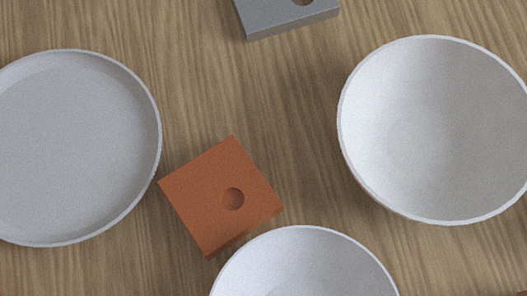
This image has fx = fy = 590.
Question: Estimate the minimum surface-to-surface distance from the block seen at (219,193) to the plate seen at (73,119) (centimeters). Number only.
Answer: 0.7

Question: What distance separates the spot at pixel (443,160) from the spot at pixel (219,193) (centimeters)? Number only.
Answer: 17.5

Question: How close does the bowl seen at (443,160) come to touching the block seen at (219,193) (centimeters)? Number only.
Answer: 5.4

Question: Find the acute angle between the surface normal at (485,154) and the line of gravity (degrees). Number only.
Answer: 34

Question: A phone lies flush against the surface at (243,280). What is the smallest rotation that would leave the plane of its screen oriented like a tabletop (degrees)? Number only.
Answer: 43

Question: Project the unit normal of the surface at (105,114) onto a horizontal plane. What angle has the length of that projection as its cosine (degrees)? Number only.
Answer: 90

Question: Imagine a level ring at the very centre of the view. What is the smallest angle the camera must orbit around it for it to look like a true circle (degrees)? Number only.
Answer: 20

